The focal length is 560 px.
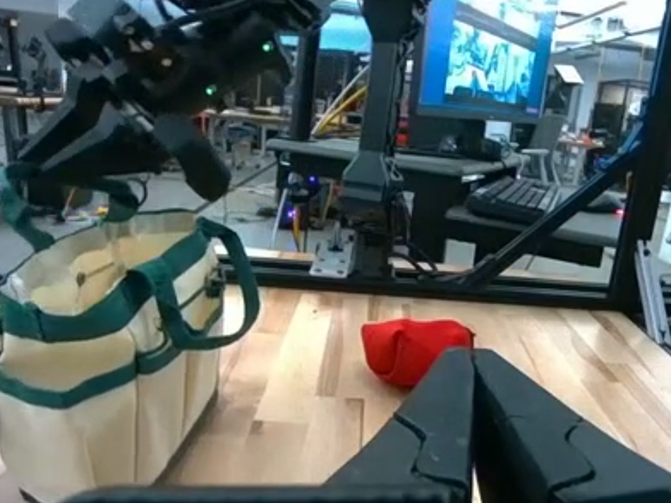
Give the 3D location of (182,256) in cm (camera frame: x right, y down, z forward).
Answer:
(-8.8, 0.3, 34.4)

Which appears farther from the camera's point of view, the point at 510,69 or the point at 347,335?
the point at 510,69

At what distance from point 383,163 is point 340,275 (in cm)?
15.6

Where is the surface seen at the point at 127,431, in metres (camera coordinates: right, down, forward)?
(-0.115, 0.102, 0.328)

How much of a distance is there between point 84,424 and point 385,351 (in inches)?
10.06

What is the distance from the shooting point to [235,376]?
506 mm

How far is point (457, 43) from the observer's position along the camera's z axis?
1.060m

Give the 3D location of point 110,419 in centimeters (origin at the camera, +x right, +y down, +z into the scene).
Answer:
(-12.1, 9.2, 32.1)

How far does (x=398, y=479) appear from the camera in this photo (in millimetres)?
58

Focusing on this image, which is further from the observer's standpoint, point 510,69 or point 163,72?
point 510,69

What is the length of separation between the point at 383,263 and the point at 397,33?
0.962ft

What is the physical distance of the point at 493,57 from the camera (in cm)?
116.5

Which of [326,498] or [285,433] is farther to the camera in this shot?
[285,433]

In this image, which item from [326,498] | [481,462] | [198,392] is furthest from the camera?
[198,392]

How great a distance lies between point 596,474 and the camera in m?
0.056

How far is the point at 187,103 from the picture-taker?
38.6 centimetres

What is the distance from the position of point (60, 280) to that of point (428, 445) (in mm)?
278

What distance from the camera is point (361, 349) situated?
563 millimetres

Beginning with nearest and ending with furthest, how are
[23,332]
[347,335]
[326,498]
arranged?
[326,498], [23,332], [347,335]

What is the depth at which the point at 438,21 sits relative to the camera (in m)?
0.998

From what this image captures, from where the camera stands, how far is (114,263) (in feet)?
1.072

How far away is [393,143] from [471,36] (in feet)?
1.628

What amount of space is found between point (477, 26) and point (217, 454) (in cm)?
97.7
